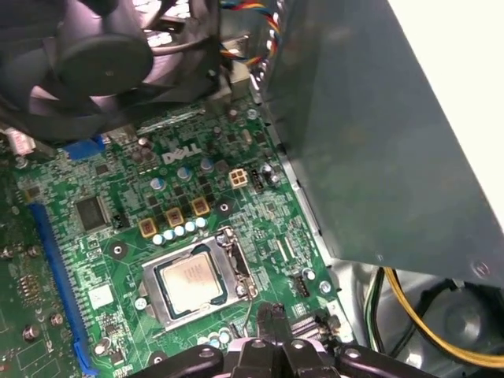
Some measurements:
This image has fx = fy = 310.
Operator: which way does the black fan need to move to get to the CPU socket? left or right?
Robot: right
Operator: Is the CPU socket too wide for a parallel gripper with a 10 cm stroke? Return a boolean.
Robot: false
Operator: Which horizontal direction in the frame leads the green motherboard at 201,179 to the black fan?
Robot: left
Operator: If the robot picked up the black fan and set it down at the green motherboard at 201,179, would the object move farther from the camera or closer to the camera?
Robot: farther
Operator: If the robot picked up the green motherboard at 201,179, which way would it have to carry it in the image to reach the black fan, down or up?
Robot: up
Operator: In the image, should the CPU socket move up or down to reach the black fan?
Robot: up
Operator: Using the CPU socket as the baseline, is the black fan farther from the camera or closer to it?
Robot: closer
